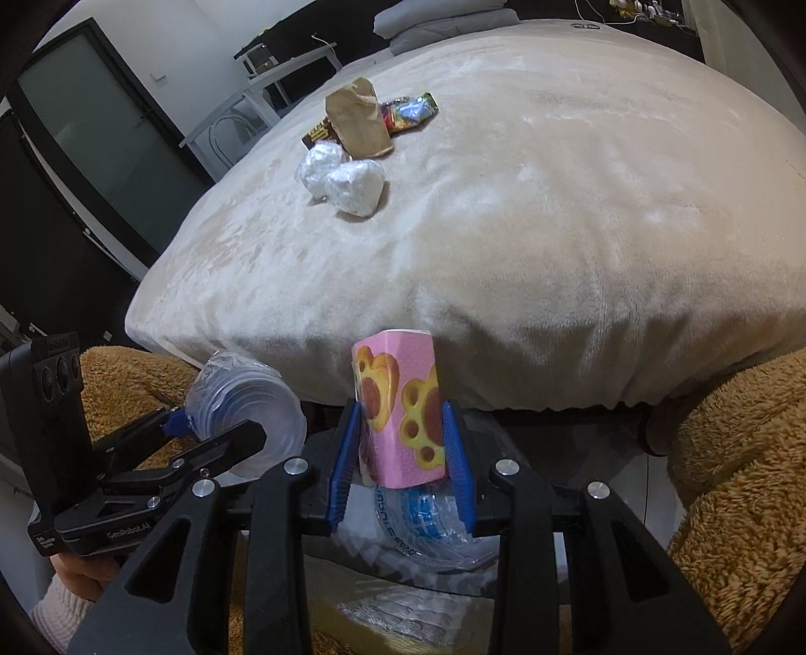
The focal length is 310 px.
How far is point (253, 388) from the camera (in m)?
0.16
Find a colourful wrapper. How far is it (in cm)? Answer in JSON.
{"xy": [408, 112], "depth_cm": 26.0}
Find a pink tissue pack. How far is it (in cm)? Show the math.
Pixel: (397, 407)
Edge pixels: (392, 329), (408, 487)
Apparent span = √((408 − 392)² + (487 − 329)²) = 159 px
Actual span ≈ 6.1 cm
Depth = focal length × actual span / apparent span = 310 × 6.1 / 159 = 11.9 cm
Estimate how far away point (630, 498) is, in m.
0.39
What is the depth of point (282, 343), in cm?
25.9
